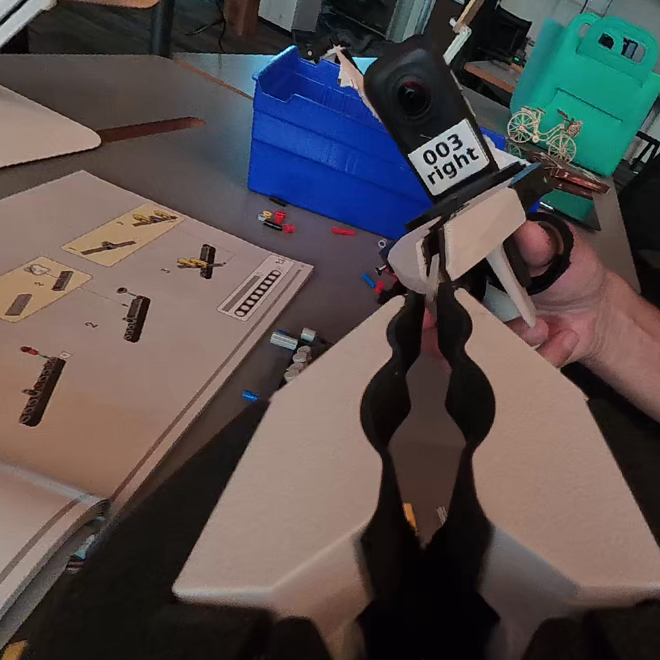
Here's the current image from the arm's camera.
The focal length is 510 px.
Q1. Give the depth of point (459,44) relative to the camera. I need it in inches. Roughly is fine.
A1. about 58 inches

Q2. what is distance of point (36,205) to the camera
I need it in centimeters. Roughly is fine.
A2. about 40 centimeters

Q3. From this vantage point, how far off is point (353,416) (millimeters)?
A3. about 92 millimeters

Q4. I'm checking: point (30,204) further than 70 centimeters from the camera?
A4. no

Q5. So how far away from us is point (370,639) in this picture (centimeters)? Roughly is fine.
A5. about 20 centimeters

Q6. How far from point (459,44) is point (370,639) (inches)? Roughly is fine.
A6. about 64 inches

